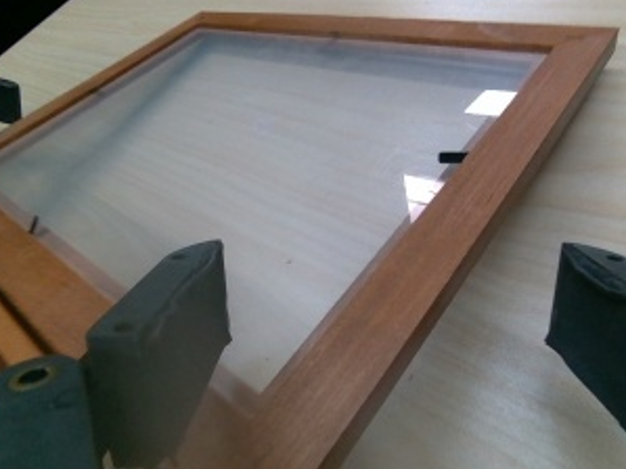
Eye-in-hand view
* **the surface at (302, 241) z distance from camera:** 0.182 m
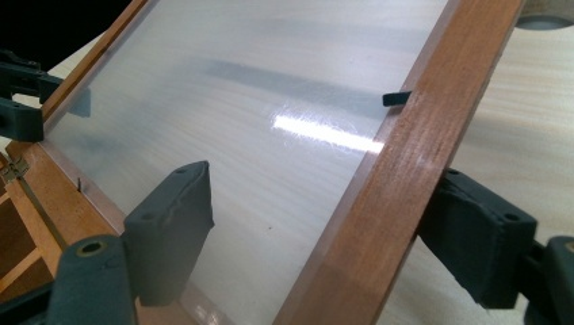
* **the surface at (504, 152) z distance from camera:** 0.150 m
